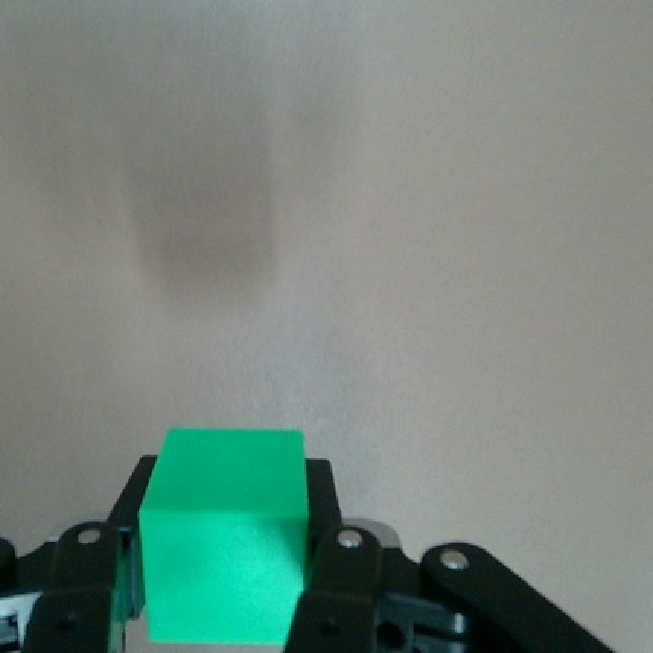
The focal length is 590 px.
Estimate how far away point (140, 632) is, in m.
0.28
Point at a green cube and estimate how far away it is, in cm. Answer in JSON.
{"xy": [227, 551], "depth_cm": 11.4}
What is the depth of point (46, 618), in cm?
8.6
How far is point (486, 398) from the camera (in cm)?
25.1
